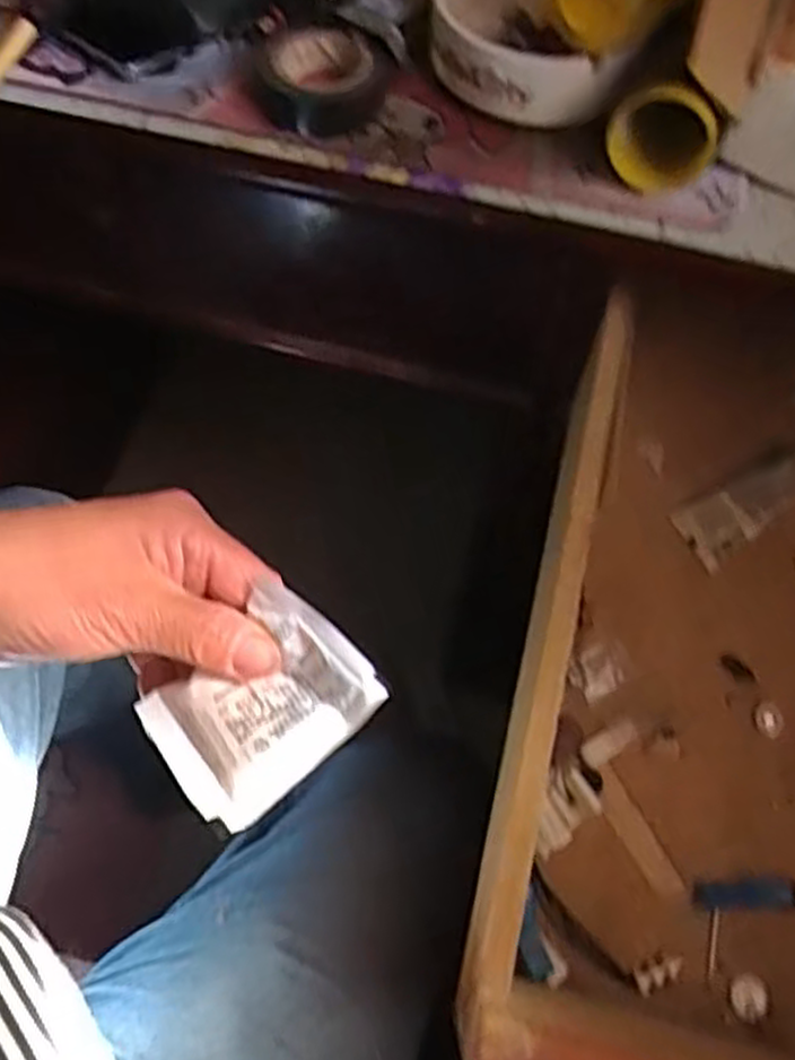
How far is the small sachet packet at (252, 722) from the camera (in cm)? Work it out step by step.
Edges: (180, 790), (342, 632)
Actual size ≈ 7.6 cm
Size in the image = √((342 - 180)² + (790 - 632)²) = 226 px
Focal length ≈ 840 px
Depth = focal length · actual size / size in the image = 840 · 7.6 / 226 = 28.2 cm
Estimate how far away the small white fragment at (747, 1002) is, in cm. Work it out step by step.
Edges: (749, 973), (749, 1024)
Actual size ≈ 2.4 cm
Size in the image = 1024 - 973 = 51 px
Depth = focal length · actual size / size in the image = 840 · 2.4 / 51 = 39.5 cm
